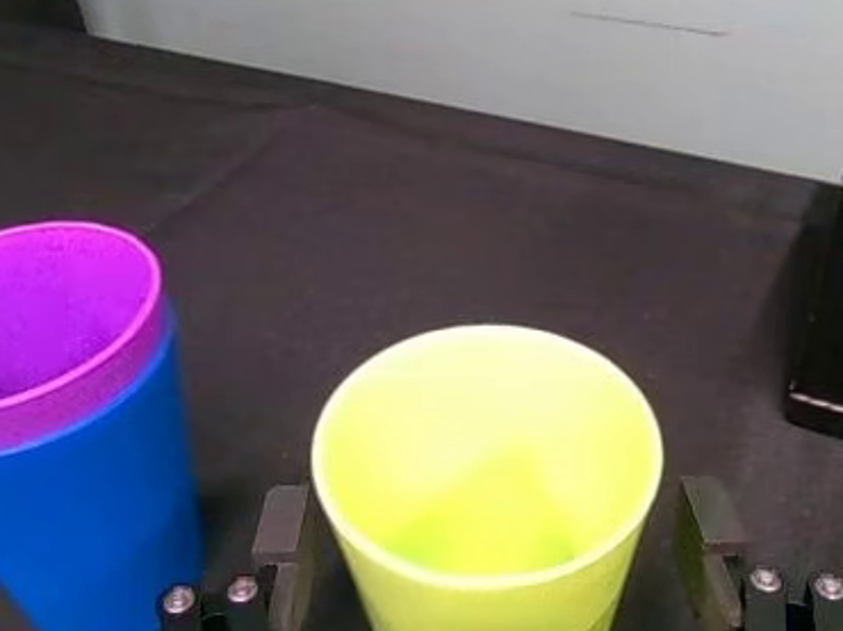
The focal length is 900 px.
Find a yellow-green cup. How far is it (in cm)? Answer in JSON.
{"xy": [486, 459], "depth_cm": 20.3}
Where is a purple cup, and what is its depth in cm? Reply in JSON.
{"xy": [1, 340], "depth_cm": 21.3}
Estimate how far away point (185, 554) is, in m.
0.224
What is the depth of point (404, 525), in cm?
19.8
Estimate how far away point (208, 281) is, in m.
0.349
